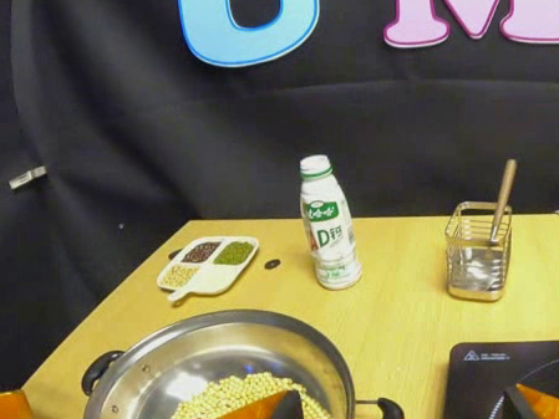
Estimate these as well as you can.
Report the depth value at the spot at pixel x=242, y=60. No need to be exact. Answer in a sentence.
The spot at pixel x=242, y=60 appears at a camera distance of 762 millimeters.
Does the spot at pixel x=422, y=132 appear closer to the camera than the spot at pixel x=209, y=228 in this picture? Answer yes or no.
Yes.
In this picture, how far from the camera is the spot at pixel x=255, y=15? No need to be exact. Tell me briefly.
The depth at the spot at pixel x=255, y=15 is 713 millimeters.
